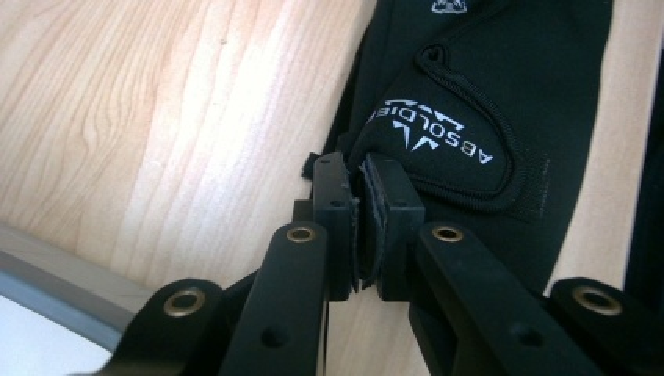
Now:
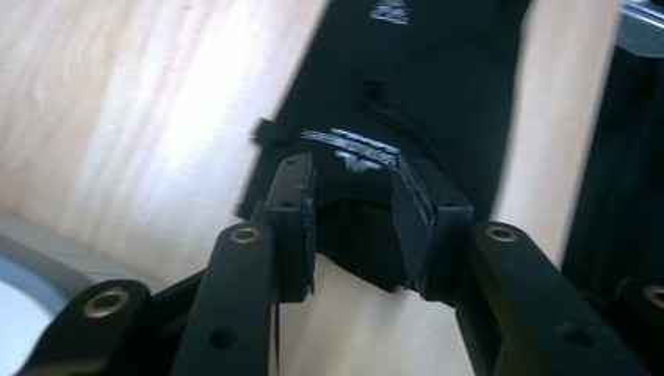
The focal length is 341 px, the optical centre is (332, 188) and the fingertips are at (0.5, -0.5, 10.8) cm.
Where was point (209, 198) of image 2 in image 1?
[254, 230]
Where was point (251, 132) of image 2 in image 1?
[296, 166]
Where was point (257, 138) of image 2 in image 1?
[305, 173]
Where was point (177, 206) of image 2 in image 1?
[224, 238]
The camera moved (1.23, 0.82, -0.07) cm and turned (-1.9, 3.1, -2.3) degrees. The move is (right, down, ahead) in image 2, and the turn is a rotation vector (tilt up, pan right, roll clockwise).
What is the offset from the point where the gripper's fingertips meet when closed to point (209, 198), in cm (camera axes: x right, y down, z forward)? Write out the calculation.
Same point in image 1: (254, 230)
Lens distortion: small
With the camera's turn undone = (254, 230) rotated by (1.9, -3.1, 2.3) degrees = (233, 216)
Disparity in x = 233 - 209 = 24 px
Pixels from centre = 233 - 332 = -99 px
Depth = (focal length * move right - pixels from centre * move ahead) / disparity = (341 * 1.23 - (-99) * (-0.07)) / 24 = (419.43 - 6.93) / 24 = 412.5 / 24 = 17.2 cm
Right of the camera = (x - centre x) * depth / focal length = (209 - 332) * 17.2 / 341 = -6.2 cm
Down from the camera = (y - centre y) * depth / focal length = (198 - 188) * 17.2 / 341 = 0.5 cm
Offset = (right, down, depth) - fingertips = (-6.2, 0.5, 17.2) - (0.5, -0.5, 10.8) = (-6.7, 1.0, 6.4) cm
Would the fingertips close on that exact spot? no
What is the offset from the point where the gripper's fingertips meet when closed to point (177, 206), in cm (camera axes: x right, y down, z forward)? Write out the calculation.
Same point in image 1: (224, 238)
Lens distortion: small
With the camera's turn undone = (224, 238) rotated by (1.9, -3.1, 2.3) degrees = (202, 223)
Disparity in x = 202 - 177 = 25 px
Pixels from centre = 202 - 332 = -130 px
Depth = (focal length * move right - pixels from centre * move ahead) / disparity = (341 * 1.23 - (-130) * (-0.07)) / 25 = (419.43 - 9.1) / 25 = 410.33 / 25 = 16.4 cm
Right of the camera = (x - centre x) * depth / focal length = (177 - 332) * 16.4 / 341 = -7.5 cm
Down from the camera = (y - centre y) * depth / focal length = (206 - 188) * 16.4 / 341 = 0.9 cm
Offset = (right, down, depth) - fingertips = (-7.5, 0.9, 16.4) - (0.5, -0.5, 10.8) = (-8.0, 1.4, 5.6) cm
Would the fingertips close on that exact spot? no
